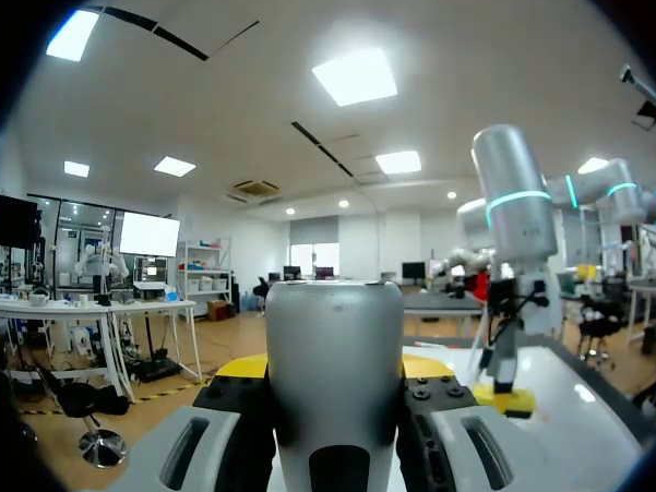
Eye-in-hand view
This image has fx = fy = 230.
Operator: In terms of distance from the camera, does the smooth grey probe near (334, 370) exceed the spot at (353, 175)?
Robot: No
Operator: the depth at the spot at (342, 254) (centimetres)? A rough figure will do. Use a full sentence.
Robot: The distance between the lens and the spot at (342, 254) is 540 cm.
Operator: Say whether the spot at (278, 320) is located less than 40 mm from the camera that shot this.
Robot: No
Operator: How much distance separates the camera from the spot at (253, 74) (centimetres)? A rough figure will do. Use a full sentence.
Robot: The range from the camera to the spot at (253, 74) is 156 cm.
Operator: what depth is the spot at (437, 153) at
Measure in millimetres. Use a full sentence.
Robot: From where the picture was taken, the spot at (437, 153) is about 2857 mm away.
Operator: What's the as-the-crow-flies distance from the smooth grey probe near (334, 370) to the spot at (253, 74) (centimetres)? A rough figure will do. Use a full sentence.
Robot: The real-world distance between the smooth grey probe near (334, 370) and the spot at (253, 74) is approximately 227 cm.
